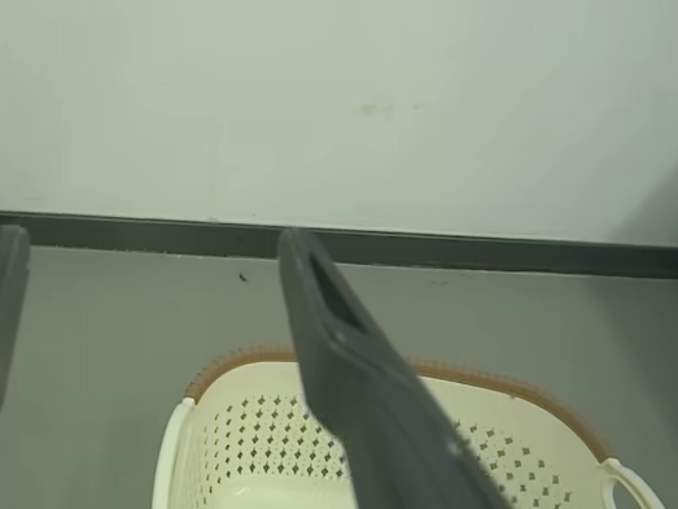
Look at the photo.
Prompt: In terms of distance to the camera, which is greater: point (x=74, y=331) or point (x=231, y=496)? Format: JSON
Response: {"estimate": "point (x=74, y=331)"}

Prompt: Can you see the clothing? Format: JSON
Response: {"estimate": false}

